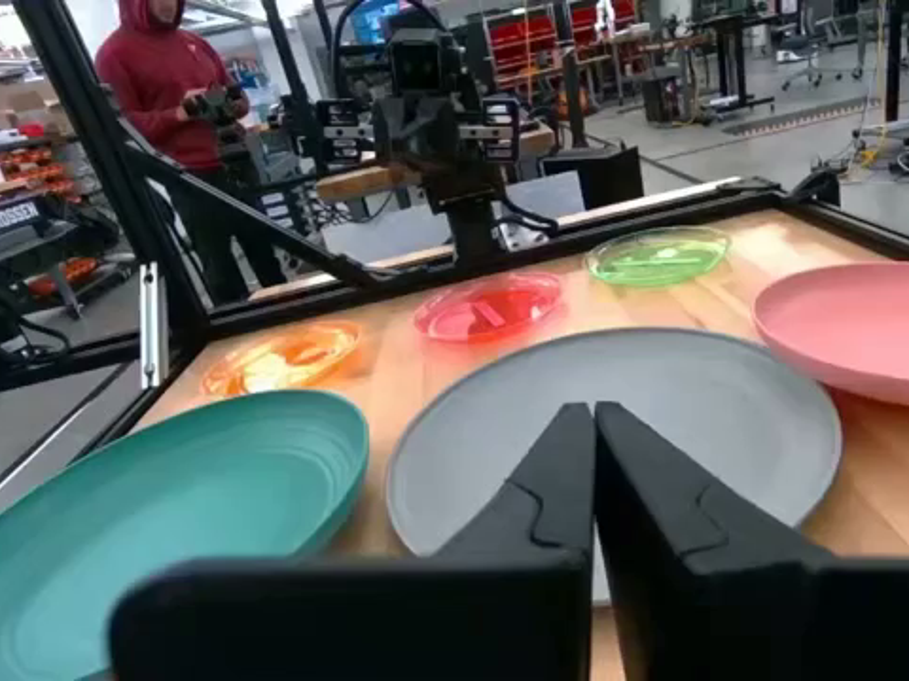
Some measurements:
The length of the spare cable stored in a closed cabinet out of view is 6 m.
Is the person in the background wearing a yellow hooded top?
No, it is red.
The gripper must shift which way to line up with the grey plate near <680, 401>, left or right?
Right.
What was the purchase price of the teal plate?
The purchase price of the teal plate cannot be determined from the photo.
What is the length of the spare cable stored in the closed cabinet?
The spare cable is 6 m long.
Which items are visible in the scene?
The scene contains several opaque and translucent coloured plates on a wooden tabletop, a black gripper, a black frame, a standing person and workshop equipment.
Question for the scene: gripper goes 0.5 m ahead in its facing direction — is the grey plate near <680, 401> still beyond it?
No.
